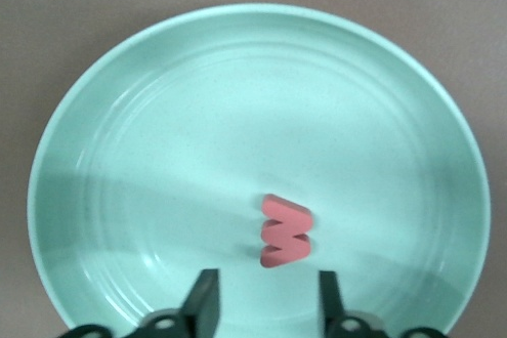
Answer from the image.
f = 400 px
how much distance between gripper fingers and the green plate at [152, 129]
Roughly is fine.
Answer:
That's about 9 cm.
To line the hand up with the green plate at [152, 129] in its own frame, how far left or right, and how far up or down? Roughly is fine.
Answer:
Shift 5 cm left and 7 cm up.
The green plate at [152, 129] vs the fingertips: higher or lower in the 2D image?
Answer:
In the 2D image, the green plate at [152, 129] appears higher than the fingertips.
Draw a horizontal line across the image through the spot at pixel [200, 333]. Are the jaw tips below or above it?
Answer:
The jaw tips appear above the spot at pixel [200, 333] in the image.
